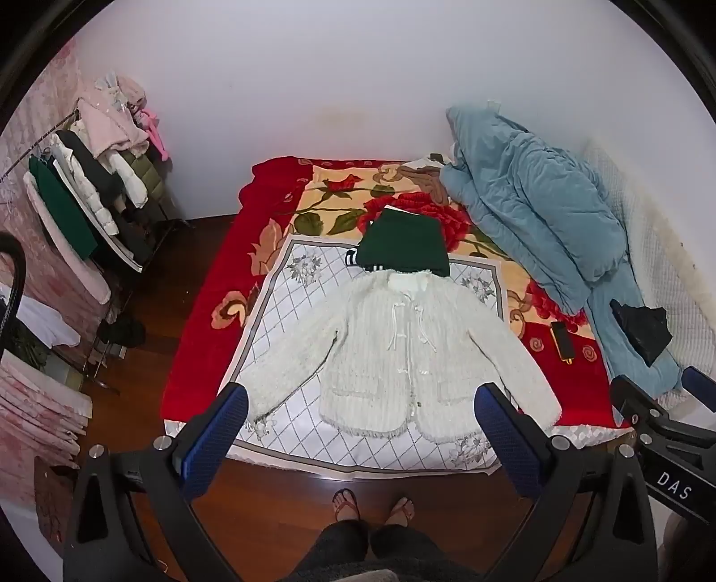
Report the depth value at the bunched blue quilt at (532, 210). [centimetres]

From the lens, the bunched blue quilt at (532, 210) is about 88.4cm away.

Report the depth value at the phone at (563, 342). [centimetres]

From the lens, the phone at (563, 342) is about 75.3cm away.

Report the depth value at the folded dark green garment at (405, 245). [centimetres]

From the lens, the folded dark green garment at (405, 245) is about 97.1cm away.

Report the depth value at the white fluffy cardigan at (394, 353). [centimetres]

From the lens, the white fluffy cardigan at (394, 353) is about 78.4cm away.

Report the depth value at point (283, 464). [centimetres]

From the lens, point (283, 464) is about 61.8cm away.

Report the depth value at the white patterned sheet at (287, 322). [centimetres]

From the lens, the white patterned sheet at (287, 322) is about 85.7cm away.

